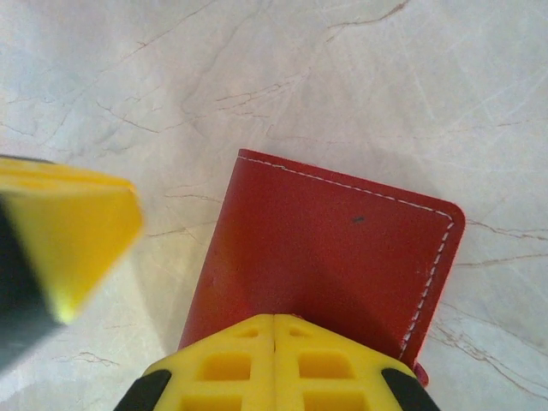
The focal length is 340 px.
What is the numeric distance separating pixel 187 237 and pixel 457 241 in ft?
0.328

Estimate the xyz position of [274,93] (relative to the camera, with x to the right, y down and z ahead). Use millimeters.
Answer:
(2, -42, 125)

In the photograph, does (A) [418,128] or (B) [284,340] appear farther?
(A) [418,128]

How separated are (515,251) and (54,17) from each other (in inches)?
10.76

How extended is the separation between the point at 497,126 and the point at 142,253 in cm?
14.2

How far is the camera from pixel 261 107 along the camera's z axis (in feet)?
0.419

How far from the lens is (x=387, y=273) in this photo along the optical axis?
0.286 feet

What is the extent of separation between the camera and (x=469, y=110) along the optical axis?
93 millimetres

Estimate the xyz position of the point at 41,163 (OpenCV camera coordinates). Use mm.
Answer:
(-84, -16, 123)

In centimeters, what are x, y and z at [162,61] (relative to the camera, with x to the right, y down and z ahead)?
(-5.1, -6.9, 15.9)

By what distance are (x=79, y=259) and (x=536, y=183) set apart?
0.120m

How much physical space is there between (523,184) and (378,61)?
55 mm

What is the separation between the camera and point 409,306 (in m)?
0.084

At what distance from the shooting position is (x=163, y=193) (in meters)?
0.150

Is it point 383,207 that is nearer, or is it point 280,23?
point 383,207

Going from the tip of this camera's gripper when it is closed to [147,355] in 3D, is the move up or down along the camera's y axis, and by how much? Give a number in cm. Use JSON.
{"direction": "down", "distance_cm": 3.0}

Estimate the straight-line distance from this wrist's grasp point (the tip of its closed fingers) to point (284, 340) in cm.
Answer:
1.9

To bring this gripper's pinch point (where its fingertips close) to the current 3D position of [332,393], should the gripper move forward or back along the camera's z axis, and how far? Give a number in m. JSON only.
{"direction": "back", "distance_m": 0.035}

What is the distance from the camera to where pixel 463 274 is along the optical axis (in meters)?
0.090

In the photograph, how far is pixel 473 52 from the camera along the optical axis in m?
0.093

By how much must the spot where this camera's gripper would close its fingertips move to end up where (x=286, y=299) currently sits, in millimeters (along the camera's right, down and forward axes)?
(3, -7, 8)

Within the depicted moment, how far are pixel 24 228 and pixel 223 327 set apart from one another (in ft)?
0.207

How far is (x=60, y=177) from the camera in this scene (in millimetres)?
107

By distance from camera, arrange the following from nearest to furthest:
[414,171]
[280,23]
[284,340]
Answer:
1. [284,340]
2. [414,171]
3. [280,23]

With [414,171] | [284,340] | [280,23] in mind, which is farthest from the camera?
[280,23]

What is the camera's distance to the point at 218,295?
113 millimetres
